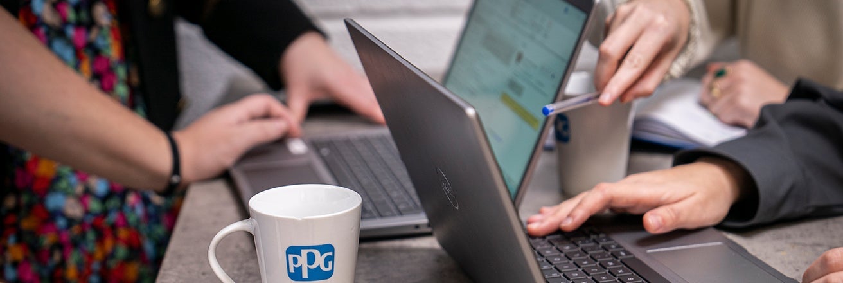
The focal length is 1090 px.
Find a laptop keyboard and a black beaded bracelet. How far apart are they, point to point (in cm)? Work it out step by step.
Laptop keyboard: at (371, 173), depth ≈ 113.7 cm
Black beaded bracelet: at (175, 168), depth ≈ 112.0 cm
Difference across the image ≈ 20.0 cm
Depth difference = 113.7 − 112.0 = 1.7 cm
Straight-line distance = √(difference across the image² + depth difference²) = √(20.0² + 1.7²) = 20.1 cm
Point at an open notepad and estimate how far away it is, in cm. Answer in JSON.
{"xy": [680, 118], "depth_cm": 122.7}
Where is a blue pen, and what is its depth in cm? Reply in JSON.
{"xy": [570, 103], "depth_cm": 92.9}
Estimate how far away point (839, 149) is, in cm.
103.9
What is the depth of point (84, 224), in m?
1.20
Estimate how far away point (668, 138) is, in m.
1.20
